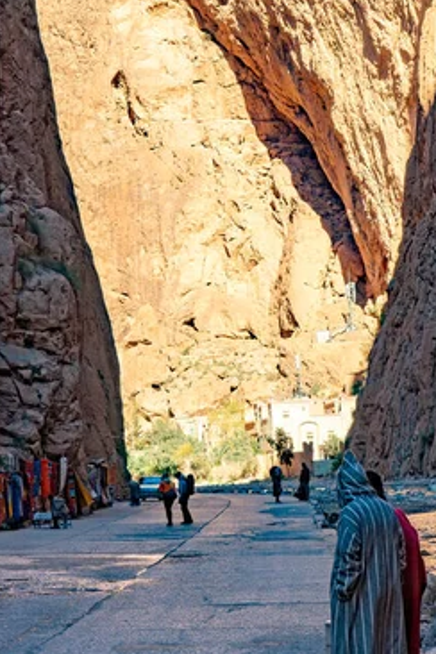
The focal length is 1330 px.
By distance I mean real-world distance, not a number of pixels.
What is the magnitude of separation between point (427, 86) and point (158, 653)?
4389 centimetres

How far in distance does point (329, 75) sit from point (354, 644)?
68898mm

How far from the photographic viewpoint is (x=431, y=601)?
1153cm

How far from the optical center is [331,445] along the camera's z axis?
76811 mm

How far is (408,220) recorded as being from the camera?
2152 inches

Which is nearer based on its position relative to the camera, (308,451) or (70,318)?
(70,318)

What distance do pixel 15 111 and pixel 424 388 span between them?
56.5 feet

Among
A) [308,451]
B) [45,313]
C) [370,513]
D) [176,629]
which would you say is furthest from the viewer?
[308,451]

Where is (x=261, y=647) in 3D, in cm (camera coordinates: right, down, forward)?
(30, 222, 925)

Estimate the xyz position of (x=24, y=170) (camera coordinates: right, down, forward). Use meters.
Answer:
(-6.70, -5.40, 45.88)

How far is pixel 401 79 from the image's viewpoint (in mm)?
65876

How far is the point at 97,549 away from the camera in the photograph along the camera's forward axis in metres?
21.1

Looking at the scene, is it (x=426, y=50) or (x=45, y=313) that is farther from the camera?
(x=426, y=50)

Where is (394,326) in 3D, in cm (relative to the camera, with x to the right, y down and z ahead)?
(704, -4, 5308)

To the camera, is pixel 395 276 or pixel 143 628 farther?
pixel 395 276

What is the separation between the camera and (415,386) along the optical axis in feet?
154

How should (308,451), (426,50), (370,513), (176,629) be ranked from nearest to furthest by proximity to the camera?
(370,513) < (176,629) < (426,50) < (308,451)

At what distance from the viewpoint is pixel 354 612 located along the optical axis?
20.3 ft

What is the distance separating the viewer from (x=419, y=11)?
62.1 metres

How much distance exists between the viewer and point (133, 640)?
980cm

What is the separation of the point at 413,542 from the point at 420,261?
44.2 metres

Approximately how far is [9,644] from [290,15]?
6887 cm

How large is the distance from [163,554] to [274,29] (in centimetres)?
6372
